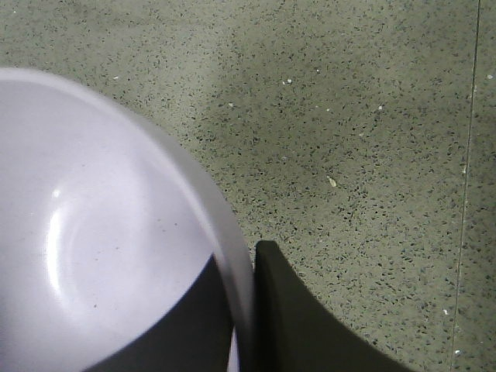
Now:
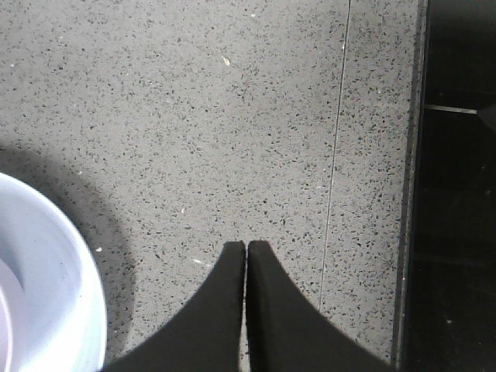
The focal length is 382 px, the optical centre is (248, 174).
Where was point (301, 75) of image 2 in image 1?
[415, 200]
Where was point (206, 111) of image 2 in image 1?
[310, 233]
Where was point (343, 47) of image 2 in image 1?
[464, 172]
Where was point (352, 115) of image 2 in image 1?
[477, 250]
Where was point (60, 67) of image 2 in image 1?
hidden
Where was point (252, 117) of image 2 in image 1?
[360, 243]
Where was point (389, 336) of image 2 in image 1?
out of view
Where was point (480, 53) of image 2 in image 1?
out of view
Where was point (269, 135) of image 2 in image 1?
[379, 265]
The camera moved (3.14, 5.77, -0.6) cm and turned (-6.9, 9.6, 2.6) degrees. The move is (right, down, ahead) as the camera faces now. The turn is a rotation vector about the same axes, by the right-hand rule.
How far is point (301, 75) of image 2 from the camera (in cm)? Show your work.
Match in image 1: (415, 200)
Lens distortion: small
Without the rotation = (415, 200) rotated by (6.9, -9.6, -2.6) degrees = (343, 148)
Parallax in y = 148 - 75 = 73 px
Pixels from centre = 148 - 174 = -26 px
Depth = (focal length × move down - pixels from centre × move ahead) / parallax = (382 × 5.77 - (-26) × (-0.6)) / 73 = (2204.14 - 15.6) / 73 = 2188.54 / 73 = 30.0 cm
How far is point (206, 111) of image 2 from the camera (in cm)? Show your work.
Match in image 1: (310, 233)
Lens distortion: small
Without the rotation = (310, 233) rotated by (6.9, -9.6, -2.6) degrees = (247, 185)
Parallax in y = 185 - 111 = 74 px
Pixels from centre = 185 - 174 = 11 px
Depth = (focal length × move down - pixels from centre × move ahead) / parallax = (382 × 5.77 - 11 × (-0.6)) / 74 = (2204.14 - (-6.6)) / 74 = 2210.74 / 74 = 29.9 cm
